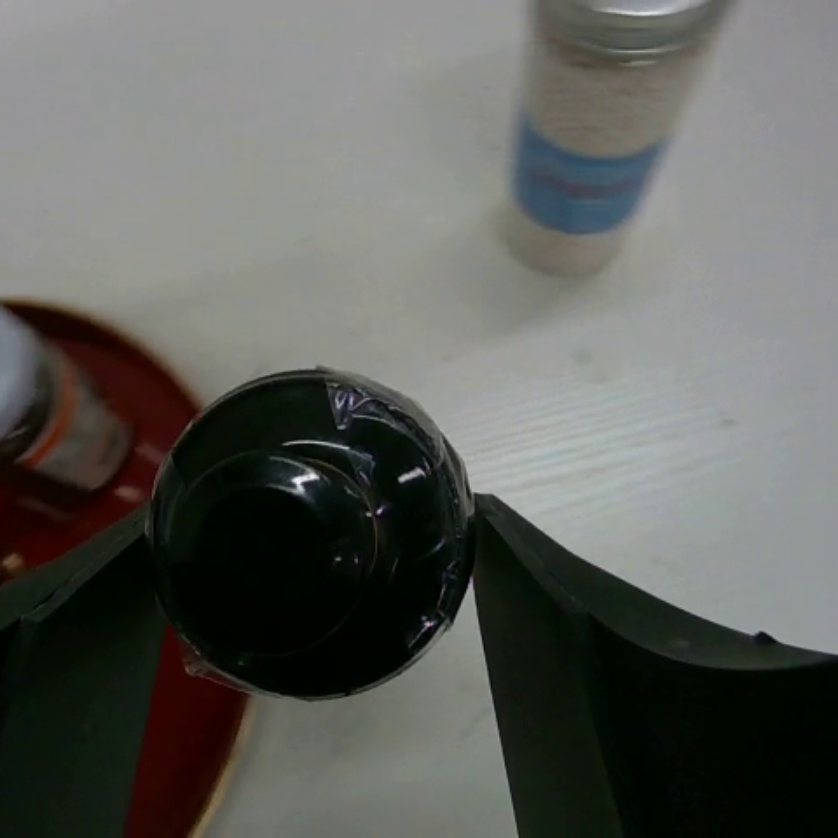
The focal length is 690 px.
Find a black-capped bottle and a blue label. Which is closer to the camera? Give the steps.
Black-capped bottle: at (309, 535), depth ~ 10.7 cm
Blue label: at (583, 185), depth ~ 25.6 cm
Depths: 10.7 < 25.6
Closer: black-capped bottle
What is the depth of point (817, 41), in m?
0.342
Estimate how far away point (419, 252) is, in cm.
34.0
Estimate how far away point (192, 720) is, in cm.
28.9
